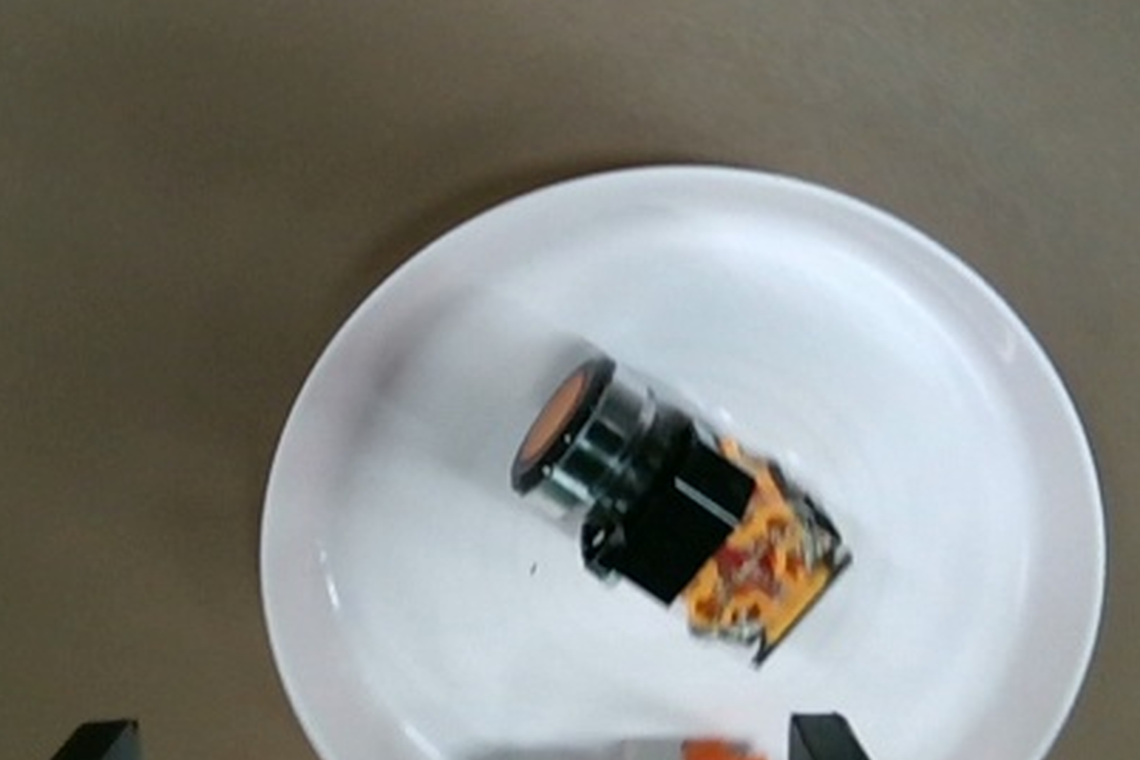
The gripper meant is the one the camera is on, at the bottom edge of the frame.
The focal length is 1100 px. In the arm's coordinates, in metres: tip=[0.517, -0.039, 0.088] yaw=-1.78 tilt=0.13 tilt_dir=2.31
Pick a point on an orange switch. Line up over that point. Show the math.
Orange switch: pixel (673, 509)
Where the gripper would land: (515, 505)
Gap right in the image ≈ 0.035 m
Gap up in the image ≈ 0.009 m
Image right, in the arm's axes = (cos(yaw), sin(yaw)) = (cos(-1.78), sin(-1.78)) = (-0.208, -0.978)
Image up, in the arm's axes = (-sin(yaw), cos(yaw)) = (0.978, -0.208)
Move = gap right × image right + gap up × image up = 0.035 × (-0.208, -0.978) + 0.009 × (0.978, -0.208) = (0.002, -0.036) m
Target = tip + move = (0.517, -0.039) + (0.002, -0.036) = (0.519, -0.075) m
Distance to move = √(0.002² + (-0.036)²) = 0.036 m
Lined up before the move (within 0.02 m)? 0.036 ≥ 0.02, so no
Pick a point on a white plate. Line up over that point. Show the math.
White plate: pixel (957, 364)
Where the gripper would land: (515, 505)
Gap right in the image ≈ 0.098 m
Gap up in the image ≈ 0.034 m
Image right, in the arm's axes = (cos(yaw), sin(yaw)) = (cos(-1.78), sin(-1.78)) = (-0.208, -0.978)
Image up, in the arm's axes = (-sin(yaw), cos(yaw)) = (0.978, -0.208)
Move = gap right × image right + gap up × image up = 0.098 × (-0.208, -0.978) + 0.034 × (0.978, -0.208) = (0.013, -0.103) m
Target = tip + move = (0.517, -0.039) + (0.013, -0.103) = (0.530, -0.142) m
Distance to move = √(0.013² + (-0.103)²) = 0.104 m
Lined up before the move (within 0.02 m)? 0.104 ≥ 0.02, so no
